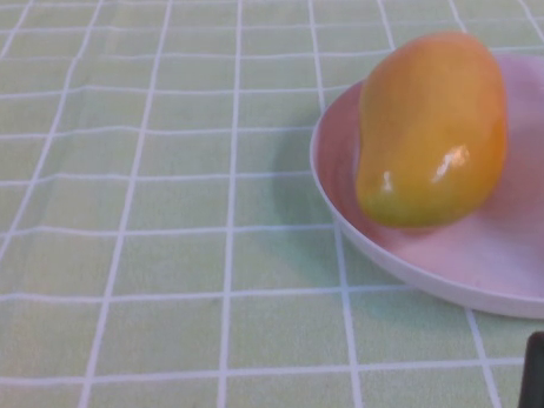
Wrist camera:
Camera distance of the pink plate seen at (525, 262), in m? 0.289 m.
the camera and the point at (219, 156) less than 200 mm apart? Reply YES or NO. NO.
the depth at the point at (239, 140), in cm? 37.2 cm.
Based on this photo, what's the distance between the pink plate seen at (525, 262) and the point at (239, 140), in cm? 15.8 cm.
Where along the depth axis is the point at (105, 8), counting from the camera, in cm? 50.0 cm.
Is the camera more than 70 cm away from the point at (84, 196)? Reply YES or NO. NO.
